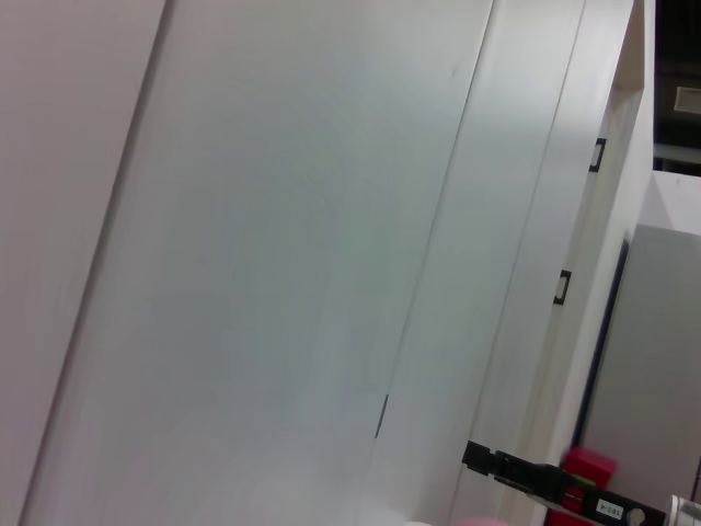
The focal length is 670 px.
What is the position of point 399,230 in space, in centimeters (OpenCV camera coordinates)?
(4.8, -3.0, 56.6)

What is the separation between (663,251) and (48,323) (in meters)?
2.130

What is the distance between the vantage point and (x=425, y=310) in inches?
26.29

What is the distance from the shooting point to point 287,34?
380 mm

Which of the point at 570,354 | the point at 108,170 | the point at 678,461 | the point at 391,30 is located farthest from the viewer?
the point at 678,461

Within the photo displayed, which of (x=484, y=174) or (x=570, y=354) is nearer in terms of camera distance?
(x=484, y=174)

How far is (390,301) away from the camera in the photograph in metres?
0.584

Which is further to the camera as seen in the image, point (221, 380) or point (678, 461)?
point (678, 461)

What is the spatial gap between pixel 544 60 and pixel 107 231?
690 millimetres

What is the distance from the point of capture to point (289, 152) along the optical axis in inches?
15.84

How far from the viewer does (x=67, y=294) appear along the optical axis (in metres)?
0.285

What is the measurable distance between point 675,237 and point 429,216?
1.753 meters

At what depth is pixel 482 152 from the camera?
710mm

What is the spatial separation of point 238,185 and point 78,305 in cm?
11.3

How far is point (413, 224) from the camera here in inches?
23.18

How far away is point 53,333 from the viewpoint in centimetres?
28.3

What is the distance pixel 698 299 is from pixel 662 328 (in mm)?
136

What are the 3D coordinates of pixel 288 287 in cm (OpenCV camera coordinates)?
(-3.6, 1.4, 43.3)

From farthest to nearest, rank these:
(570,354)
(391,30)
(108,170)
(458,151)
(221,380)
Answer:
(570,354), (458,151), (391,30), (221,380), (108,170)

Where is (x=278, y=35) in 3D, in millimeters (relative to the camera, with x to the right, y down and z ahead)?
(-36, -128, 373)

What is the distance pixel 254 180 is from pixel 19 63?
151mm

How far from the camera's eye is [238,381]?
1.337 ft

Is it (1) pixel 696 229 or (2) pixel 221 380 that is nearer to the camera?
(2) pixel 221 380
